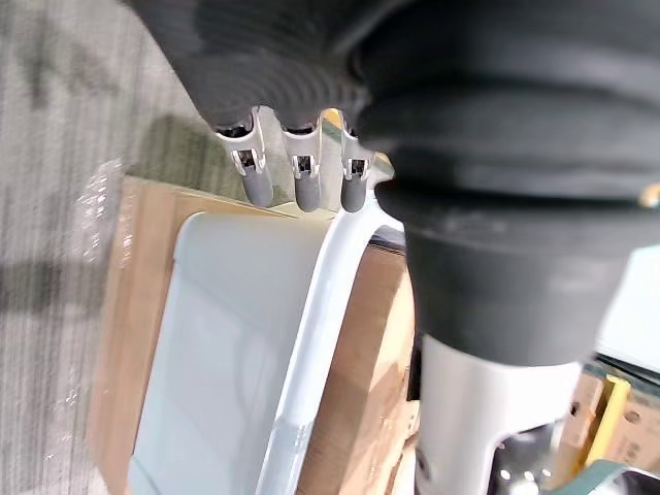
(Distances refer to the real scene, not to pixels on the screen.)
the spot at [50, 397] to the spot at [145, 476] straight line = 305 mm
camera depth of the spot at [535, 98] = 45 mm
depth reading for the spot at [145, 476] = 338 mm
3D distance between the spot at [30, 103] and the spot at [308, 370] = 519 mm
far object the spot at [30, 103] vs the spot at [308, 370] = the spot at [30, 103]
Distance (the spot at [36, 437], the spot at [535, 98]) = 758 mm
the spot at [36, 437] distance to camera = 495 mm
